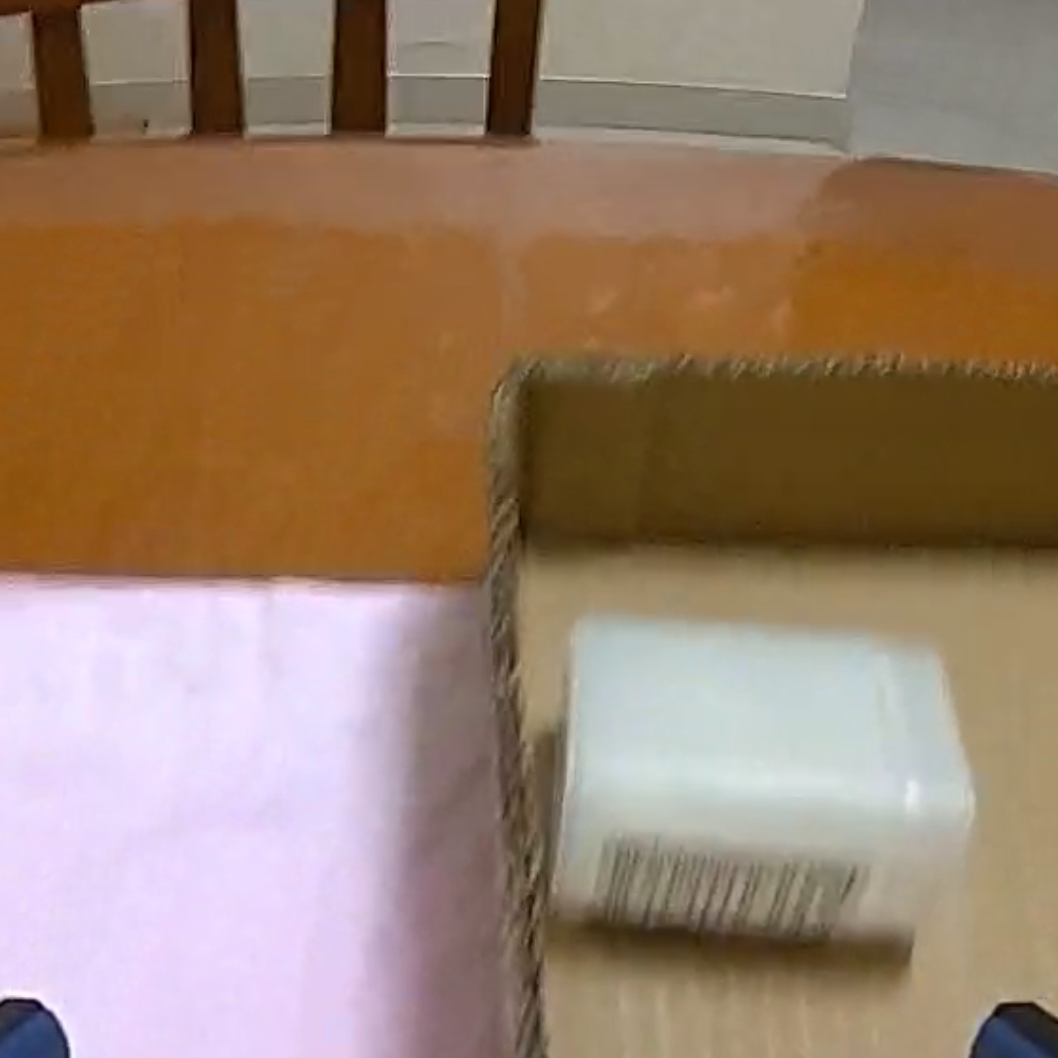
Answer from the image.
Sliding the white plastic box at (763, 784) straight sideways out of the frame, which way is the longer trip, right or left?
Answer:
left
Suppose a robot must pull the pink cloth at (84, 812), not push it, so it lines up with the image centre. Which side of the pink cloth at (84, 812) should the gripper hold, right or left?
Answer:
right
